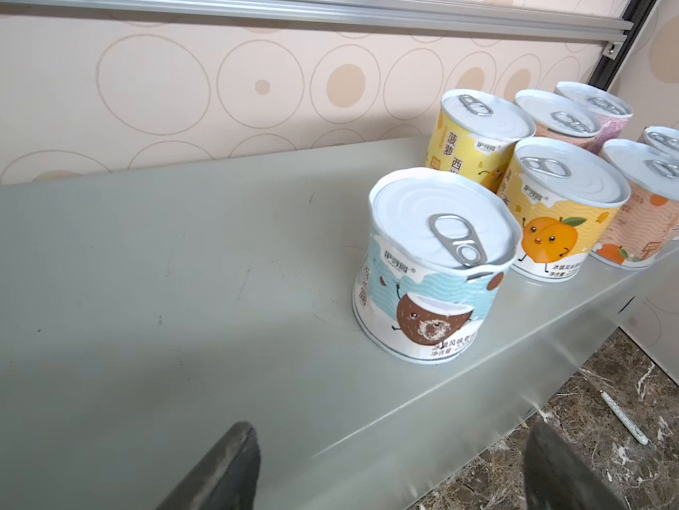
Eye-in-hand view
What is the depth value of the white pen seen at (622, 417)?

53.1 centimeters

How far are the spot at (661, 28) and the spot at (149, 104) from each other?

81.0 centimeters

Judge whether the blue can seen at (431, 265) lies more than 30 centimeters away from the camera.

No

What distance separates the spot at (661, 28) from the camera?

54.6 centimeters

